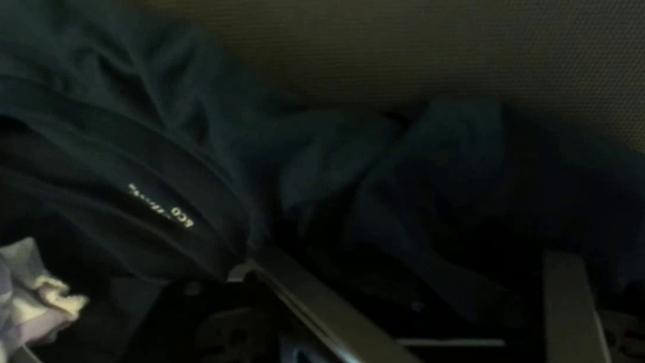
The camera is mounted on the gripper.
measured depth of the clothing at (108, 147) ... 14.7 cm.
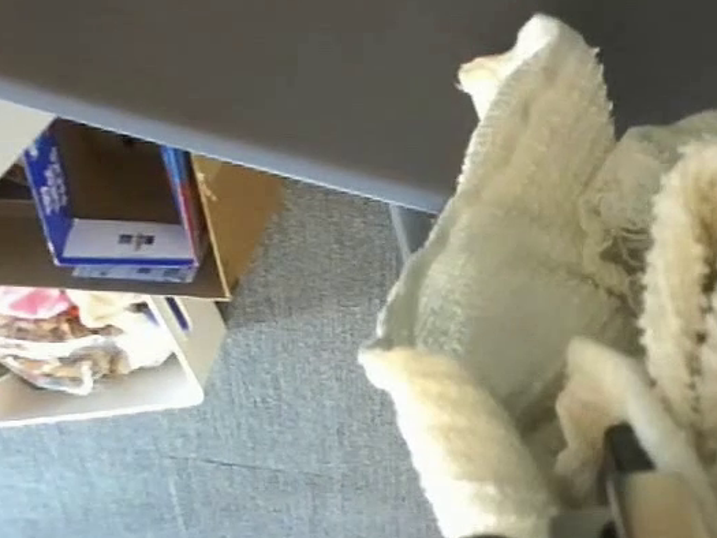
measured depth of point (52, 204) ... 128.2 cm.
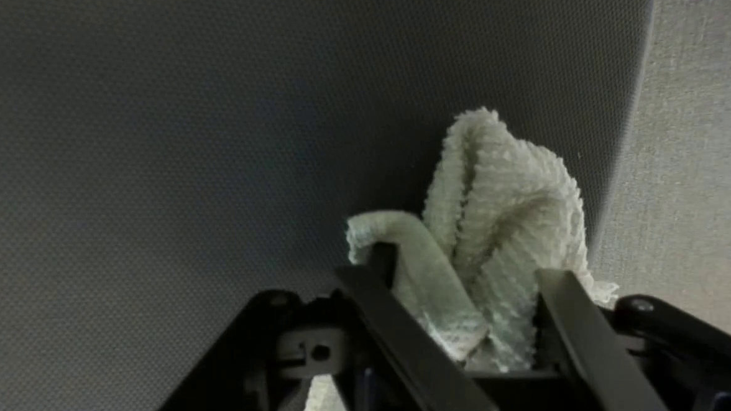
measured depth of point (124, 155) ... 12.5 cm.
